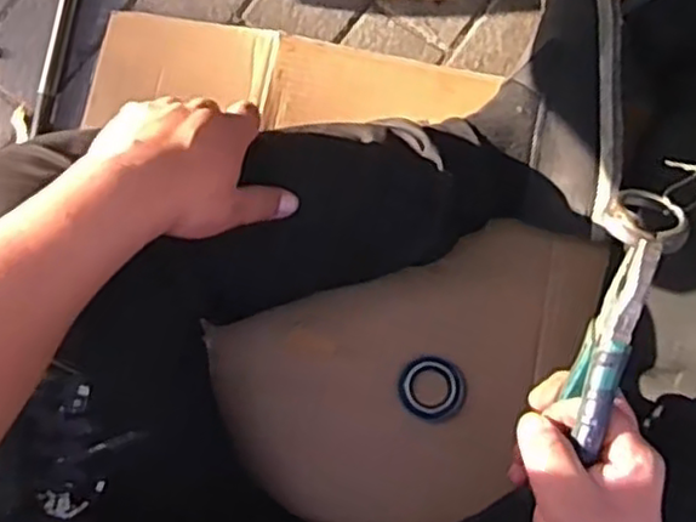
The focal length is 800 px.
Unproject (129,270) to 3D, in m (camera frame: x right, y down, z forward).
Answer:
(-0.150, 0.006, 0.550)

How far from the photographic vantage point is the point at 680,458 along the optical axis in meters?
0.564

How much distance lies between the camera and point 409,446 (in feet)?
2.361

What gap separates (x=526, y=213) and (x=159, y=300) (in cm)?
33.7

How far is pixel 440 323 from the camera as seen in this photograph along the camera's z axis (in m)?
0.734

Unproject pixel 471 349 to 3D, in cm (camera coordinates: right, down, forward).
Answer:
(11.3, 8.0, 73.7)

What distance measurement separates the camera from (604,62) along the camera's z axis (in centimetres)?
70.1

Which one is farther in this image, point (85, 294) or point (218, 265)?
point (218, 265)

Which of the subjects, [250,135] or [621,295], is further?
[250,135]

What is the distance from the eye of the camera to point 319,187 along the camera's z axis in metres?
0.636

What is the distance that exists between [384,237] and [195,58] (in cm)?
27.8

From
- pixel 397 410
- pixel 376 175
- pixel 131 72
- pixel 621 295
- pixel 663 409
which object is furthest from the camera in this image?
pixel 131 72

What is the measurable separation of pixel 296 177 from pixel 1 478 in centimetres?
29.4

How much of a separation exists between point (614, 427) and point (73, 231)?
35.2cm

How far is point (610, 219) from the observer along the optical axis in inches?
19.58

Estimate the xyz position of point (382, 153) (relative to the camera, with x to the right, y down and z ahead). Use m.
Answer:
(0.028, -0.086, 0.648)

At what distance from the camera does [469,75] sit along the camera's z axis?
2.557 ft

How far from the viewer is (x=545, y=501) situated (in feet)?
1.576

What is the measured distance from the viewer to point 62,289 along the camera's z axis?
480mm

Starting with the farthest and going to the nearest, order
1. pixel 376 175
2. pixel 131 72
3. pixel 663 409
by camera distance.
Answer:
pixel 131 72 → pixel 376 175 → pixel 663 409

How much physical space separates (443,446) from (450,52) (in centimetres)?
38.4

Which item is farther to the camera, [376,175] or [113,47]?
[113,47]

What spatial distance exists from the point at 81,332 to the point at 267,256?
0.528 ft
